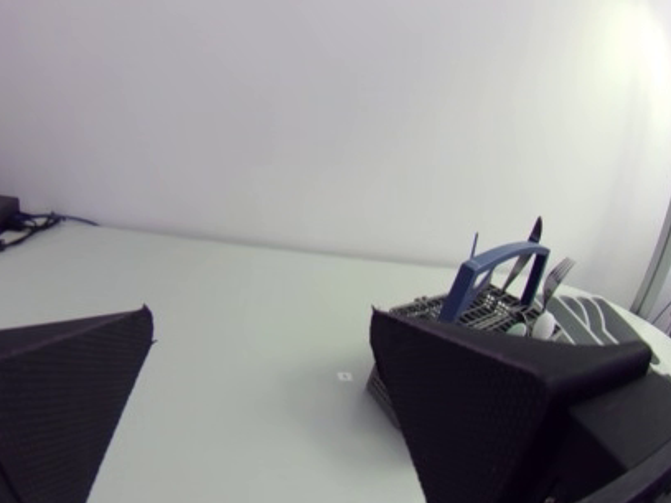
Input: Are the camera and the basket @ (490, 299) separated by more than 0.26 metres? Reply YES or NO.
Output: YES
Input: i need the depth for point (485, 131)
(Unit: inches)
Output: 30.5 inches
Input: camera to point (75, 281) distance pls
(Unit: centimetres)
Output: 49.7 centimetres
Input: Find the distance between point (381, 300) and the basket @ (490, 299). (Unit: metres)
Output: 0.243 metres
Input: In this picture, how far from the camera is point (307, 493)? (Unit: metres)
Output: 0.298 metres
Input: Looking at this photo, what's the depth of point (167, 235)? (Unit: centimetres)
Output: 73.7 centimetres
